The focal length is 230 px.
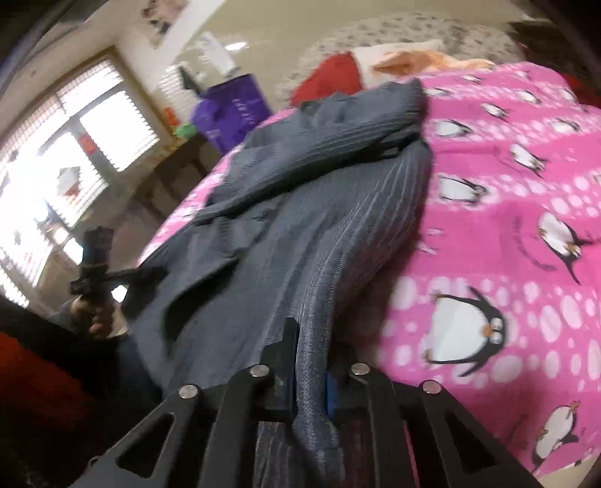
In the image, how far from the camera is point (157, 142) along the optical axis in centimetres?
200.1

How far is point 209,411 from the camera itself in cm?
6.4

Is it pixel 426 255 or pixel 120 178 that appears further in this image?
pixel 120 178

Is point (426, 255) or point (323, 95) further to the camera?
point (323, 95)

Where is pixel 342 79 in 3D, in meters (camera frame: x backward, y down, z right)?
(-0.744, -0.800, 0.173)

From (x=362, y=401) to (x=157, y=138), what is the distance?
296.8 cm

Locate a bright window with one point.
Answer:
[63, 158]

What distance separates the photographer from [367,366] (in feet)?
0.264

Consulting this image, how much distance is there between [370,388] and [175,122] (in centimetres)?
302.5

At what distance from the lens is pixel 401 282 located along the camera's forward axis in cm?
14.6

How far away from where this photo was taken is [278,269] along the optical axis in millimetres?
196

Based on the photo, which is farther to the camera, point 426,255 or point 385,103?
point 385,103

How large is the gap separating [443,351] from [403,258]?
75 millimetres

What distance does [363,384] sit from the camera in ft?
0.235

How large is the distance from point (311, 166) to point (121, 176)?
2.707 metres

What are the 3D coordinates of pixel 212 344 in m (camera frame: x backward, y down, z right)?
(-0.171, 0.065, -0.073)

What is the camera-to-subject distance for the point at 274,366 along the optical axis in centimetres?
8.3

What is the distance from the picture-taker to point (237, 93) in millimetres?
727
